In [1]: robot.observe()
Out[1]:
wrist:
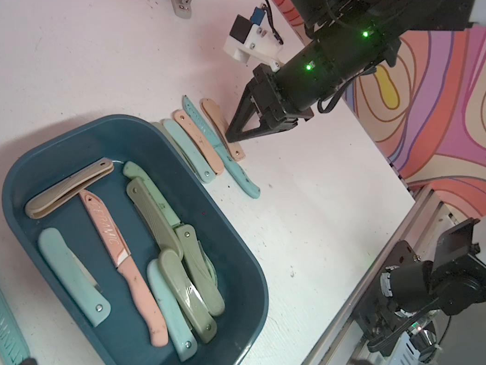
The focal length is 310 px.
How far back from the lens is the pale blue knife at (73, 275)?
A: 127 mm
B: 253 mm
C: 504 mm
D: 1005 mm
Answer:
B
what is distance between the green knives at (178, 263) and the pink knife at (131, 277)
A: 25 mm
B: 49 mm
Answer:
B
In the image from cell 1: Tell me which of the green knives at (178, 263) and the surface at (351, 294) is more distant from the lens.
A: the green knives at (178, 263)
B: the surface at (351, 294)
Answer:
B
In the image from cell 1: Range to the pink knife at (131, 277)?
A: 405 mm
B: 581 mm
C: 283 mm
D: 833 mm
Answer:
C
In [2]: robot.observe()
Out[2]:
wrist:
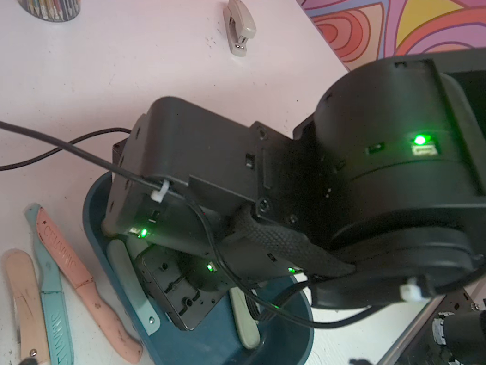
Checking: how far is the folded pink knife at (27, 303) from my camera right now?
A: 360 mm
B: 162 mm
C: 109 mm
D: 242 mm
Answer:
D
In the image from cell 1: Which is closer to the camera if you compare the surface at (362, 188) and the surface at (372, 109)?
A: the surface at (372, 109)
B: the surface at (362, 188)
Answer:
B
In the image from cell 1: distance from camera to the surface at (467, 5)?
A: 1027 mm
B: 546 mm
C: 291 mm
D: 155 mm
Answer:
C
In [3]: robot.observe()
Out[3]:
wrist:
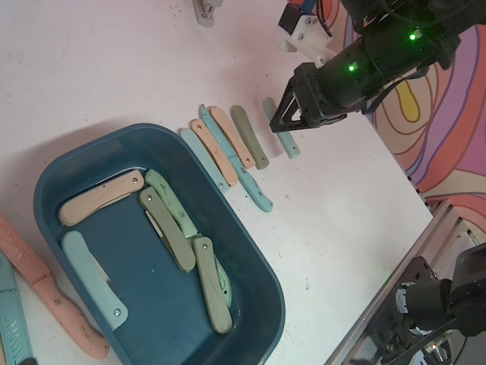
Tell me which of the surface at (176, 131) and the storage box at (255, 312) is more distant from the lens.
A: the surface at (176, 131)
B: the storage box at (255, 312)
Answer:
A
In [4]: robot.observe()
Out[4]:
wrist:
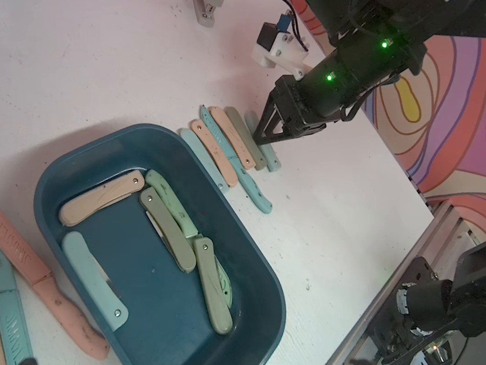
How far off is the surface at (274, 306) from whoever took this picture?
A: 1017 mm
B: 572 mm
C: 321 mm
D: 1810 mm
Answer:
C
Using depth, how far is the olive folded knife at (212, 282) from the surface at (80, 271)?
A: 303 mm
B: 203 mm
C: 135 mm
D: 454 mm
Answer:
C
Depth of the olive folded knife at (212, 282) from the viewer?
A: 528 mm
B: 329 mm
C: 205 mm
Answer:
B
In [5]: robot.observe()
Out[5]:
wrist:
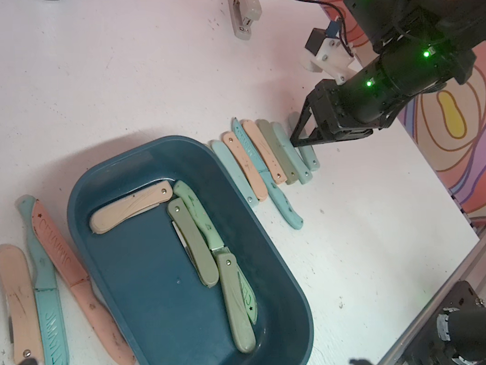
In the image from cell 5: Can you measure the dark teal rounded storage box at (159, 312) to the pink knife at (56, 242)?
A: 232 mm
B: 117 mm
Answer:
B
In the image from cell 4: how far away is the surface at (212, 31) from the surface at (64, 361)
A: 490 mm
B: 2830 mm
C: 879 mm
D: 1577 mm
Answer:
A
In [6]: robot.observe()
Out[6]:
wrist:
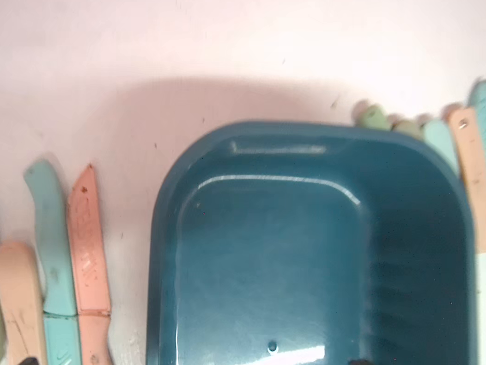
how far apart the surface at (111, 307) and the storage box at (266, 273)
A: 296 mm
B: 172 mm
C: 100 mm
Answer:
C
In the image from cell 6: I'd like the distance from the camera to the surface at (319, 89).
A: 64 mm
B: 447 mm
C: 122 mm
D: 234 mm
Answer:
D
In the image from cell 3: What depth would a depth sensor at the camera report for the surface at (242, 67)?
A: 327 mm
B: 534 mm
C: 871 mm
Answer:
B
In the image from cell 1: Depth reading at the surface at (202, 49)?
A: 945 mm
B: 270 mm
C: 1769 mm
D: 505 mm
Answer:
D
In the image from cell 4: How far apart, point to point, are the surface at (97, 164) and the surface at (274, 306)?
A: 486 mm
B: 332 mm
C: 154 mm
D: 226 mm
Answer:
D
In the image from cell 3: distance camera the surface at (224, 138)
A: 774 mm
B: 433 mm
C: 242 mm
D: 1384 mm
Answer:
B
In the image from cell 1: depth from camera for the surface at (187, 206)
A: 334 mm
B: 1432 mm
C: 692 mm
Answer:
A
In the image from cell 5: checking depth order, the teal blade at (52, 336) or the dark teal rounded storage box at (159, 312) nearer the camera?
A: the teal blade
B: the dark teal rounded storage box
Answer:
A
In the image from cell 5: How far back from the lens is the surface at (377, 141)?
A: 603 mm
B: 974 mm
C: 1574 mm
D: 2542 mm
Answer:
A
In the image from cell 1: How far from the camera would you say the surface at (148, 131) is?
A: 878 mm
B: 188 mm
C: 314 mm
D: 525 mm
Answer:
C
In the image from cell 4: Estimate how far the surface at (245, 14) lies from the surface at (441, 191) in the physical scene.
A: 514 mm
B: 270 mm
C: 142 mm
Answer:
A
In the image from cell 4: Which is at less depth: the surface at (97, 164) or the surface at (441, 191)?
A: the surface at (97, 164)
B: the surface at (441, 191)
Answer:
A
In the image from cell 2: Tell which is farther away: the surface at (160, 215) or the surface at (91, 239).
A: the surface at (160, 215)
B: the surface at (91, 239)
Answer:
B
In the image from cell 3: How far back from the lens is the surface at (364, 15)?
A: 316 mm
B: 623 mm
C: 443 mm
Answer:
A
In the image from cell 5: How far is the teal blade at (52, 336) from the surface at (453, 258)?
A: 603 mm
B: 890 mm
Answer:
A
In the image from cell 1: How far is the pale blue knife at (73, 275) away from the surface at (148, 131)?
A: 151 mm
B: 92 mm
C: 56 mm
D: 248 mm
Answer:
A
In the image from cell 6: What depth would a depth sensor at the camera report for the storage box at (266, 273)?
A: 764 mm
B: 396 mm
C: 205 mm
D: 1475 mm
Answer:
C
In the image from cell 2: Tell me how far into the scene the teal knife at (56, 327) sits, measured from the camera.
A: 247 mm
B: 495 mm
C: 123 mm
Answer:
A
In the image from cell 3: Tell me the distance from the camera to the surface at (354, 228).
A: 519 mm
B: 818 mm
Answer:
A
